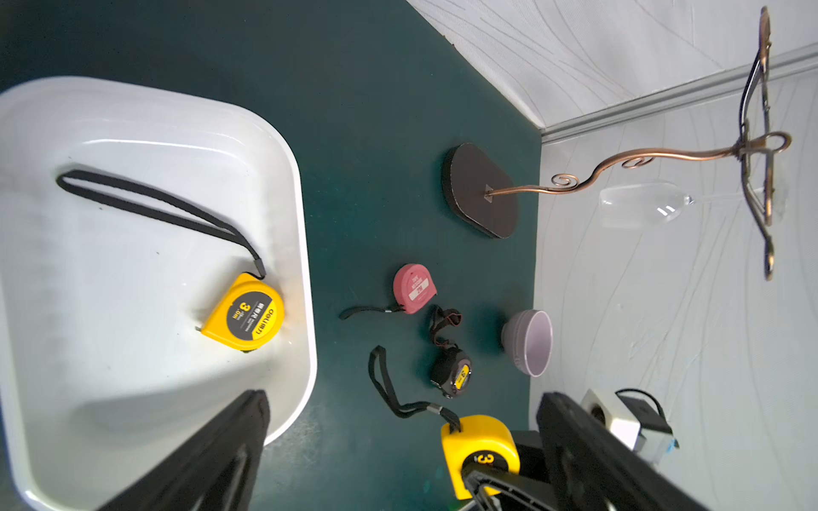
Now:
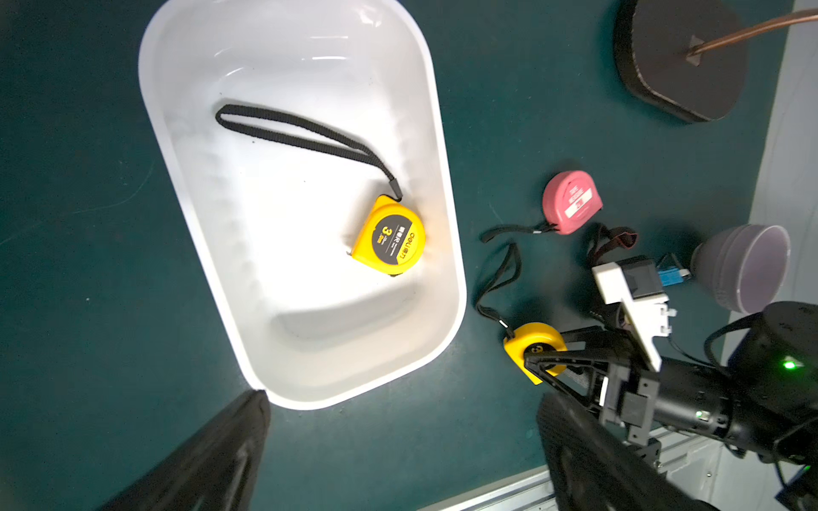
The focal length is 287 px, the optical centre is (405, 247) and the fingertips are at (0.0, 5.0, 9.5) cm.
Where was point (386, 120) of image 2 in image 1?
[257, 207]
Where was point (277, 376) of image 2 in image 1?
[67, 483]
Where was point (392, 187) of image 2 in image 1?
[256, 266]
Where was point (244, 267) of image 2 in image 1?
[53, 344]
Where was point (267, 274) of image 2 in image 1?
[85, 350]
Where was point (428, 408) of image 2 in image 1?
[273, 503]
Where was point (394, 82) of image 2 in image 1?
[268, 179]
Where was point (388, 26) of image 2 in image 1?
[263, 139]
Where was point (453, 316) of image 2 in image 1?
[303, 390]
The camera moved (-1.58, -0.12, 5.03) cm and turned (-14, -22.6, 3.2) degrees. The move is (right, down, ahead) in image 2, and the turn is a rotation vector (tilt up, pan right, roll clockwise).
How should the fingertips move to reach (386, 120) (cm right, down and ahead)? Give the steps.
Same point in image 1: (257, 207)
Lens distortion: small, but non-square pixels can throw off triangulation
Estimated depth ≈ 24.4 cm
Right of the camera ≈ -1.6 cm
Down from the camera ≈ -10.1 cm
From the fingertips = (right, down, depth) − fingertips = (-1.6, -10.1, 24.4) − (0.0, 5.0, 9.5) = (-1.6, -15.1, 14.9) cm
Would closing now pinch that exact spot? no
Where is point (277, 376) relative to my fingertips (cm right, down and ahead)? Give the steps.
Same point in image 1: (67, 483)
Lens distortion: small, but non-square pixels can throw off triangulation
Estimated depth ≈ 20.5 cm
Right of the camera ≈ -9.1 cm
Down from the camera ≈ 8.7 cm
From the fingertips = (right, down, depth) − fingertips = (-9.1, 8.7, 20.5) − (0.0, 5.0, 9.5) = (-9.1, 3.7, 11.0) cm
Would closing now pinch that exact spot? no
